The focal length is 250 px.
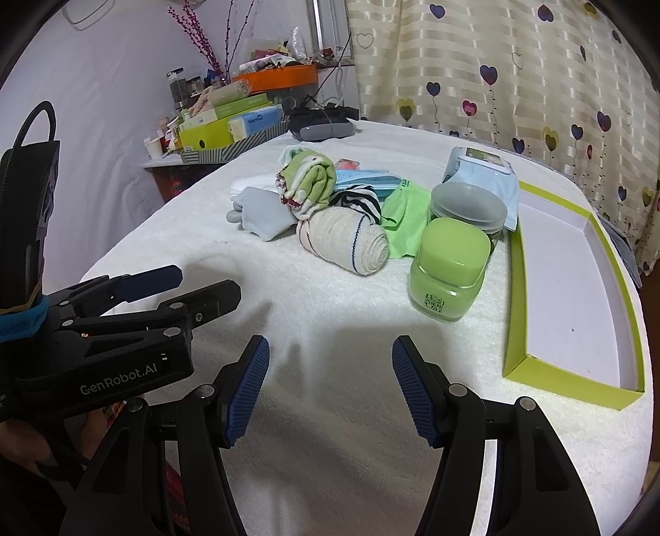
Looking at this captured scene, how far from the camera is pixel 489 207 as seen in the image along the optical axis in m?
0.18

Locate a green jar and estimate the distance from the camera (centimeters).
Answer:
(450,272), 14.2 centimeters

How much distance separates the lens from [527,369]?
0.379ft

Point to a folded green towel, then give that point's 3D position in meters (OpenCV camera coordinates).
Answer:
(309, 182), at (-0.015, -0.075, 0.191)

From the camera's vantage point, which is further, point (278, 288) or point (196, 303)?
point (278, 288)

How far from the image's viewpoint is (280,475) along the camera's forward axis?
112 millimetres

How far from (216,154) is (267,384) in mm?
571

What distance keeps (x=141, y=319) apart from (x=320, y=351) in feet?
0.38

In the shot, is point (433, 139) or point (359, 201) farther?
point (433, 139)

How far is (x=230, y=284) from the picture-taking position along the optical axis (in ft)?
0.46

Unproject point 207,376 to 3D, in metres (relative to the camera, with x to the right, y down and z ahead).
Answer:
(-0.088, 0.073, 0.159)

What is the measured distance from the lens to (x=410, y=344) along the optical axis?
0.10 metres

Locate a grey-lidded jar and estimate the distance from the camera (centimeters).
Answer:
(468, 210), 17.3 centimeters

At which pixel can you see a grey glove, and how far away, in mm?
(260, 215), 246 mm

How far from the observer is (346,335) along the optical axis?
177 millimetres

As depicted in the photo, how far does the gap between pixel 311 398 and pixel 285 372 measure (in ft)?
0.08

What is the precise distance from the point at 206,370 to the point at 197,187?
0.38 metres

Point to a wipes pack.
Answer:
(483,173)

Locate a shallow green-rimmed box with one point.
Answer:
[569, 382]

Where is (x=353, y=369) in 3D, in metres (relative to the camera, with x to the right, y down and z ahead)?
(0.017, 0.061, 0.158)

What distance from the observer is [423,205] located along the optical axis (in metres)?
0.23

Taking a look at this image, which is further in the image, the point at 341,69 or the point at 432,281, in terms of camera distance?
the point at 341,69

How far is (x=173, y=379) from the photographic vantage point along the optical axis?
79 millimetres
